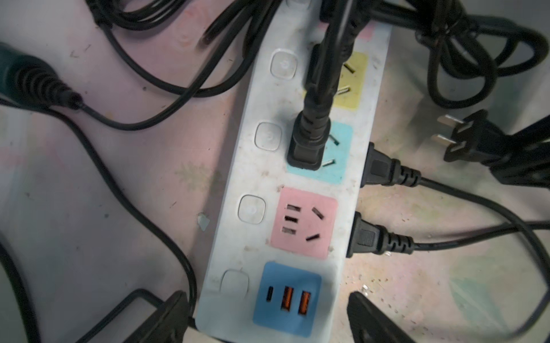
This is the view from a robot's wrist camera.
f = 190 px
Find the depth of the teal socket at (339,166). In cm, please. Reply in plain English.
Looks like 10.9 cm.
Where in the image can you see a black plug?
(306,145)
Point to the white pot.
The camera can't see the white pot from here.
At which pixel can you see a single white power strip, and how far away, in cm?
(232,246), 10.8 cm
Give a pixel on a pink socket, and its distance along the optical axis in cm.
(304,222), 10.8 cm
